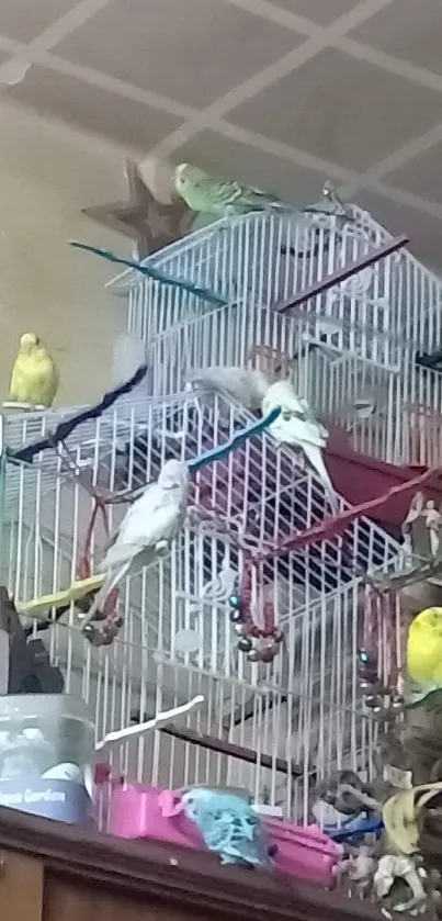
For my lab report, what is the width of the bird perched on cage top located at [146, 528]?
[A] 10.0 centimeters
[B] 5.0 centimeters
B
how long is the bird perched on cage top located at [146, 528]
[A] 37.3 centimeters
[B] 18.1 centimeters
B
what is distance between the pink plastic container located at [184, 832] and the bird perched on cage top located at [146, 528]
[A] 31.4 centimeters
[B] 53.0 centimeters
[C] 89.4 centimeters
A
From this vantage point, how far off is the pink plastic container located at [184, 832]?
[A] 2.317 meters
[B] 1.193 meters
A
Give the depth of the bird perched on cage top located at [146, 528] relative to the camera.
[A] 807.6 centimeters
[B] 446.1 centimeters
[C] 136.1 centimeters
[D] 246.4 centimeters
D
